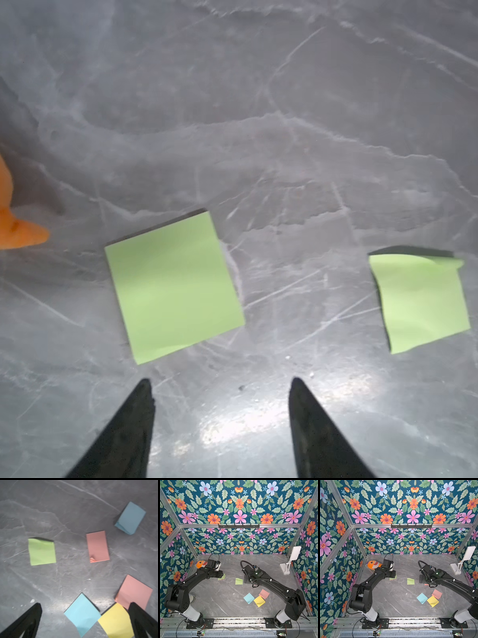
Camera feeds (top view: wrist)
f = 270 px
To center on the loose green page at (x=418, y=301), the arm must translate right.
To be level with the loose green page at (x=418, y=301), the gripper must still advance ten centimetres.
